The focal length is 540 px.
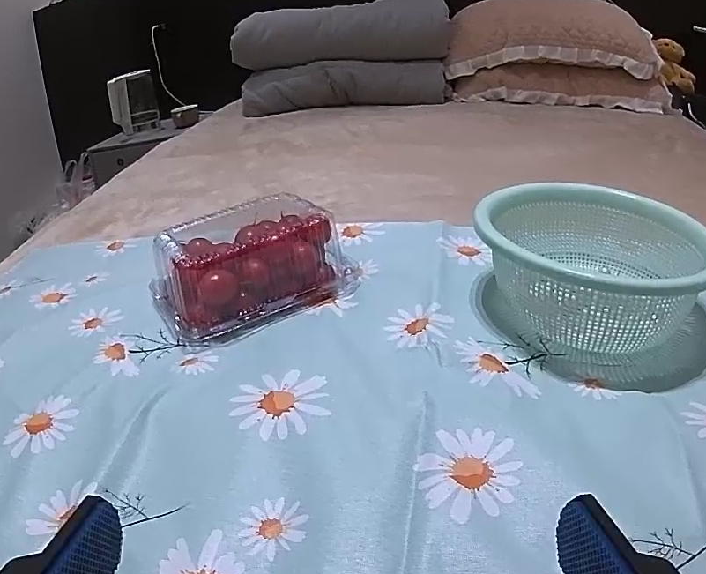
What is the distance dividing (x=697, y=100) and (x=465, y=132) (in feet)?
3.551

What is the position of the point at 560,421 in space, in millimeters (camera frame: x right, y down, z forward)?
(129, 81, 313)

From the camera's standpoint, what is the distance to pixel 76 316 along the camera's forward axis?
1.599ft

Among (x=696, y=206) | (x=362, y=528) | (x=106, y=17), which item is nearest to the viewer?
(x=362, y=528)

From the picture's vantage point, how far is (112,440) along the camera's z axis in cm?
32.5

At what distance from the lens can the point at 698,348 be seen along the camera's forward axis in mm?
376

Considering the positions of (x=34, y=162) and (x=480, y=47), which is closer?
(x=480, y=47)

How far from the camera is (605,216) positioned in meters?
0.482

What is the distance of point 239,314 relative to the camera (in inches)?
17.55

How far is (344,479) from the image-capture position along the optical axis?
28.9cm

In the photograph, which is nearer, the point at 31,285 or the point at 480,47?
the point at 31,285

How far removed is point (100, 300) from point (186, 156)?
654 millimetres

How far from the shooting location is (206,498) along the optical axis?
28.5cm

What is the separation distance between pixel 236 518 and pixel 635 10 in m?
2.088

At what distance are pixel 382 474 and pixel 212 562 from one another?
105mm

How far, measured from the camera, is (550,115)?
1255 millimetres

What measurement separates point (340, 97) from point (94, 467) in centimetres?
136.5

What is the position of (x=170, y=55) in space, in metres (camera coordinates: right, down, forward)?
(-0.703, -0.927, 1.930)

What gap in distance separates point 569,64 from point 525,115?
39.3cm

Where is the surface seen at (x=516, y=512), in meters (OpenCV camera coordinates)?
(0.087, 0.116, 0.258)

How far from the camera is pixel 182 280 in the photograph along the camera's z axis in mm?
427

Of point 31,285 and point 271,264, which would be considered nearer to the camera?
point 271,264

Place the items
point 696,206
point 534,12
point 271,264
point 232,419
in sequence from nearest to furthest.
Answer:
point 232,419
point 271,264
point 696,206
point 534,12
